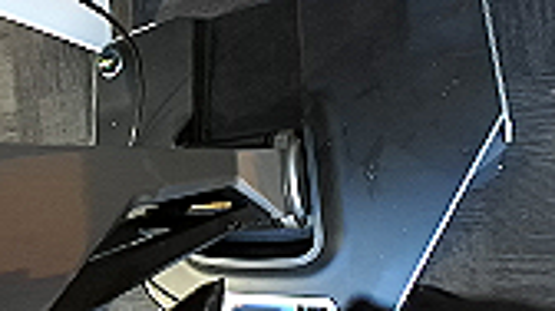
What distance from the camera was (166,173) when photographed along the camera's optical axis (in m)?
0.17

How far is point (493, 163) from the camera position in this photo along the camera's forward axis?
0.35m

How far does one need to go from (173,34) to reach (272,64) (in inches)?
7.54

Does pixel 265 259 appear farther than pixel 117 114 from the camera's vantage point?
No

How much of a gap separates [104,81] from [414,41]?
1.762ft

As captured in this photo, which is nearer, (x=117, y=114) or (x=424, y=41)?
(x=424, y=41)

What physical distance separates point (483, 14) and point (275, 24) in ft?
0.95

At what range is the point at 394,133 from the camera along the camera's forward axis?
1.203 feet

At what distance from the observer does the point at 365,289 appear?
356mm

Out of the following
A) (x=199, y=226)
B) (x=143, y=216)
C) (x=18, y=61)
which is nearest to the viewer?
(x=199, y=226)

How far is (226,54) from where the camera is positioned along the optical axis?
0.51 metres

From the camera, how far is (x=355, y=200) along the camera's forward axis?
37.2 cm

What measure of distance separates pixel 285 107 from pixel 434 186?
232 millimetres

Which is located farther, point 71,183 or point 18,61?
point 18,61

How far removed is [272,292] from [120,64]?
47.5cm

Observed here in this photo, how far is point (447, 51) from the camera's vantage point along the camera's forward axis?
356 millimetres

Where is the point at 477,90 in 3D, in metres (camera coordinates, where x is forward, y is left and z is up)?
(0.341, -0.247, 0.080)

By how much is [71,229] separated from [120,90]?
0.49 meters

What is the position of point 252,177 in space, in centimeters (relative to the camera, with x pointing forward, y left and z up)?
(26.4, 1.5, -1.7)

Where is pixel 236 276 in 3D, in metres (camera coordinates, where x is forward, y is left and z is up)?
(0.402, 0.047, -0.165)

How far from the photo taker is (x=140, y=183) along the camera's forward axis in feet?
0.48

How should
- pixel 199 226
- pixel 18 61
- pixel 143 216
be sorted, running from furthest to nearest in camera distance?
pixel 18 61 > pixel 143 216 > pixel 199 226

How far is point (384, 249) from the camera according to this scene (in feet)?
1.16
